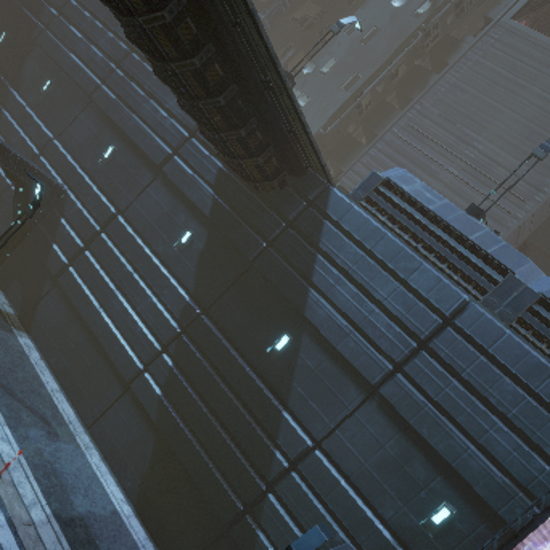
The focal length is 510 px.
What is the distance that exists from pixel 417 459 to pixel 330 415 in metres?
2.67

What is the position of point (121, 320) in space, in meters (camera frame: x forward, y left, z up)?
(18.43, 5.60, -1.75)

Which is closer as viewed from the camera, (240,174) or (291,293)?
(291,293)

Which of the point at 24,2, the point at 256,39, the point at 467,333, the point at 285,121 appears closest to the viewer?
the point at 256,39

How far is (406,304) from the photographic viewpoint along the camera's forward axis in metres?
15.0

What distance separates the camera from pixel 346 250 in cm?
1637

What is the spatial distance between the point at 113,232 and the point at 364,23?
81.1 feet

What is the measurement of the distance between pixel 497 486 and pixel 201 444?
8.48m

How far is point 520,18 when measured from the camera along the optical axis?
3229 cm

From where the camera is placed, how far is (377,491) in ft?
44.3

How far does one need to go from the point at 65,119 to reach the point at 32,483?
16841 mm

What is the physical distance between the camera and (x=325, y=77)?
1408 inches

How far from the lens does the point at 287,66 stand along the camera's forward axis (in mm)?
40223

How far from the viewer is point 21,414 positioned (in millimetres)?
15168

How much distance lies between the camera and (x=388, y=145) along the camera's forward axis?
99.7 ft

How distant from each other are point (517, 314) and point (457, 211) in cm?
390

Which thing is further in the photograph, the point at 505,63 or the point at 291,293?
the point at 505,63

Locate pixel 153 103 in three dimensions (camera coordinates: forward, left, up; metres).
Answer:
(21.93, 4.98, 6.78)

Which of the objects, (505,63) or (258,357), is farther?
(505,63)

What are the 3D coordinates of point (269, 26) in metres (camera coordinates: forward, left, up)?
(37.35, 0.48, 16.32)

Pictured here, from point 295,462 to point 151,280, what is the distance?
8.37 metres

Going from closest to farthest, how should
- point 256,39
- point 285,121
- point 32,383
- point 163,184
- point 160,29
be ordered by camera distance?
point 160,29, point 256,39, point 285,121, point 32,383, point 163,184

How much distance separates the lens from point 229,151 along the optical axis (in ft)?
53.7
